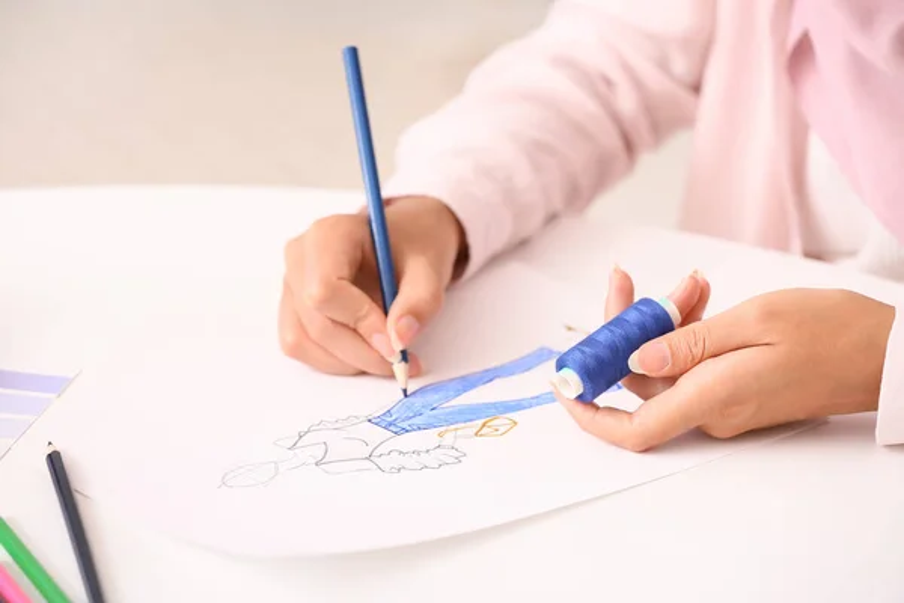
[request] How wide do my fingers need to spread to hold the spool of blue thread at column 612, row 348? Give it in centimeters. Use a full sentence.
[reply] The estimated width of the spool of blue thread at column 612, row 348 is 2.2 cm.
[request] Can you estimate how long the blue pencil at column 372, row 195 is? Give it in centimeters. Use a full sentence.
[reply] Physically, the blue pencil at column 372, row 195 is about 16.3 cm in length.
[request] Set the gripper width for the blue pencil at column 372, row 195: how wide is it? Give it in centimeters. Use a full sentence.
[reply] The true width of the blue pencil at column 372, row 195 is 0.7 cm.
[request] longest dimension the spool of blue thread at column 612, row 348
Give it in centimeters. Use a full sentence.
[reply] The longest measurement of the spool of blue thread at column 612, row 348 is around 6.0 cm.
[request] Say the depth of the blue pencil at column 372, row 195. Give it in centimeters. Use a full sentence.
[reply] The blue pencil at column 372, row 195 has a depth from the camera of 75.2 cm.
